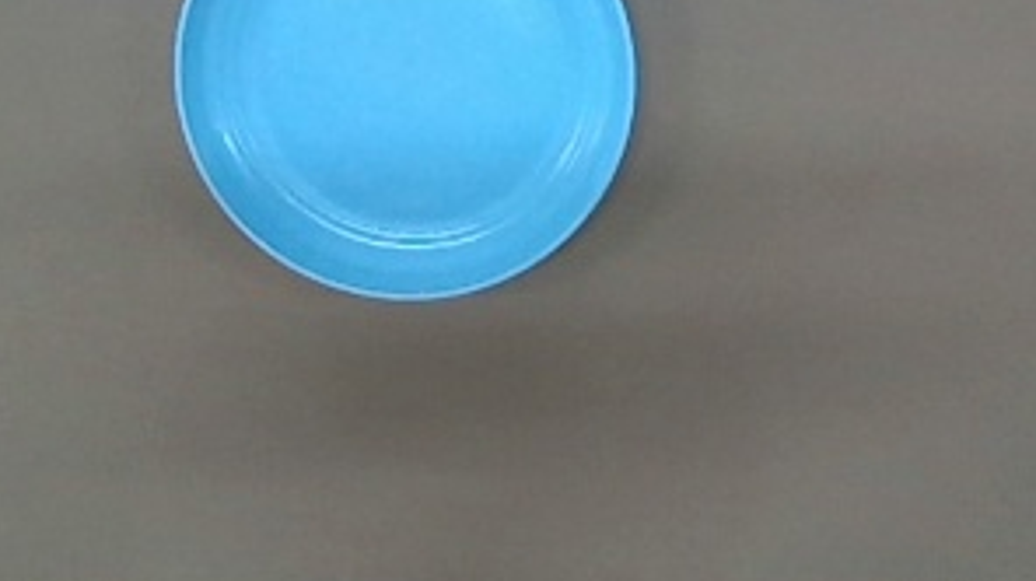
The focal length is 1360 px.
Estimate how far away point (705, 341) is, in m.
0.64
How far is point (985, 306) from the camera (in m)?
0.64
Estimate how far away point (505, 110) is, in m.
0.61
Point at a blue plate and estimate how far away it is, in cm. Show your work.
Pixel: (404, 47)
Edge pixels: (176, 75), (635, 75)
Size in the image = 635 - 176 = 459 px
True size ≈ 19.8 cm
Distance = focal length · true size / size in the image = 1360 · 19.8 / 459 = 58.7 cm
